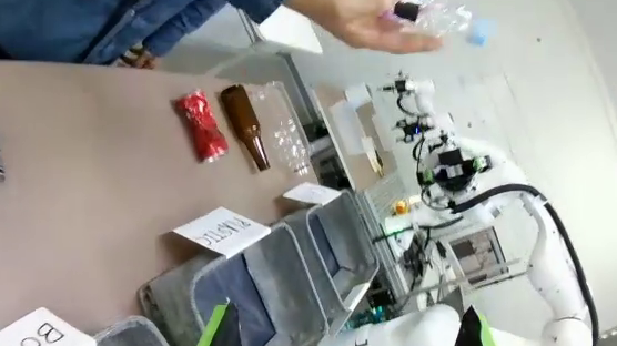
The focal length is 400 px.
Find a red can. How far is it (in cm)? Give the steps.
Location: (210, 141)
Endpoints: (190, 132), (215, 120)
Size in the image = sqrt((215 - 190)**2 + (132 - 120)**2) = 28 px
Physical size ~ 4.9 cm
Distance from the camera = focal length * physical size / size in the image = 400 * 4.9 / 28 = 70.0 cm
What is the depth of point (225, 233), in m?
0.570
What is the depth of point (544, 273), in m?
0.790
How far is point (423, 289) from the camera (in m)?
1.869
